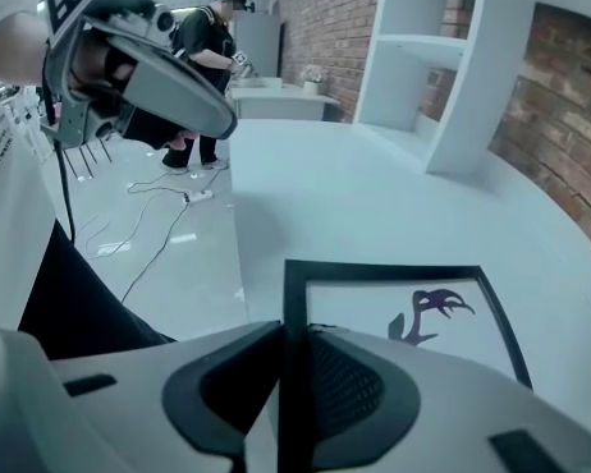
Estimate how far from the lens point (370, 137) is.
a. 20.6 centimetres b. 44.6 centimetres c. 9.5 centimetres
b. 44.6 centimetres

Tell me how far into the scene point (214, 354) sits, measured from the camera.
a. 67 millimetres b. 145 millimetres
a. 67 millimetres

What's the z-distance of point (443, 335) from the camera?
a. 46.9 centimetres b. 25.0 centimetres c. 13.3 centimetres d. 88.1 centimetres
c. 13.3 centimetres

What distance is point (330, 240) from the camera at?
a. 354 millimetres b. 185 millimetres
b. 185 millimetres

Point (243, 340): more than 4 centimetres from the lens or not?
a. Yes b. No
a. Yes

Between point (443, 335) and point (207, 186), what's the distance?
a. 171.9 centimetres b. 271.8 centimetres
a. 171.9 centimetres

